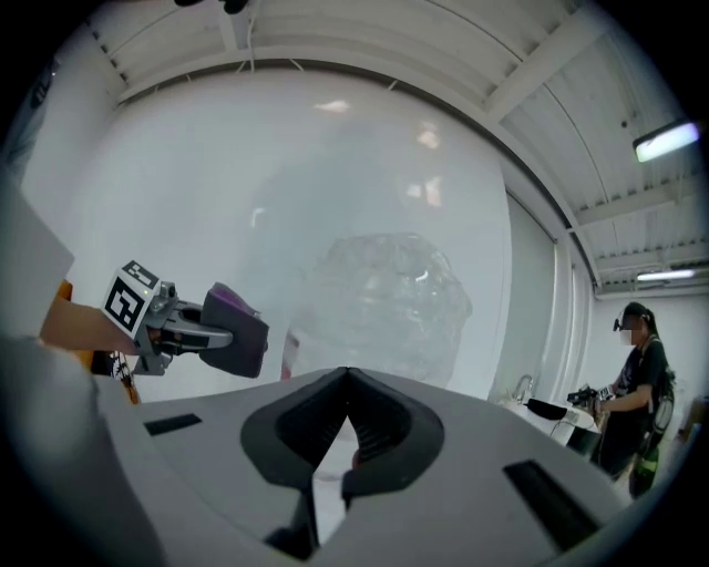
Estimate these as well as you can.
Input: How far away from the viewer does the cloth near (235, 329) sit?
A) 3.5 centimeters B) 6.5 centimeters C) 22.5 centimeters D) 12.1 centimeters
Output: C
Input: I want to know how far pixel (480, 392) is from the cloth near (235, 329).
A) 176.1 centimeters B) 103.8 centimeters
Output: B
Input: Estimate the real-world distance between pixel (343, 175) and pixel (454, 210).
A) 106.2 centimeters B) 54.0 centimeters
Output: B
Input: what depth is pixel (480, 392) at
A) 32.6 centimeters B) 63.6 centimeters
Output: B
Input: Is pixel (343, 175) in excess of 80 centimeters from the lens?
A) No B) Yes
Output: A
